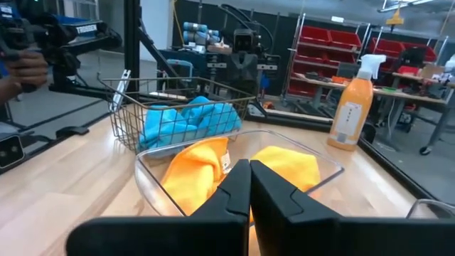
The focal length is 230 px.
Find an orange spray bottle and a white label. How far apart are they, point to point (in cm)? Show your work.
Orange spray bottle: at (356, 99), depth ≈ 58.2 cm
White label: at (350, 114), depth ≈ 59.2 cm
Offset across the image ≈ 3.9 cm
Depth offset = 59.2 - 58.2 = 1.0 cm
Straight-line distance = sqrt(offset across the image^2 + depth offset^2) = sqrt(3.9^2 + 1.0^2) = 4.0 cm
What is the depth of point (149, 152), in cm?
27.0
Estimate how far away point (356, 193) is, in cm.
43.6
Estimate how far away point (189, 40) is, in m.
2.745
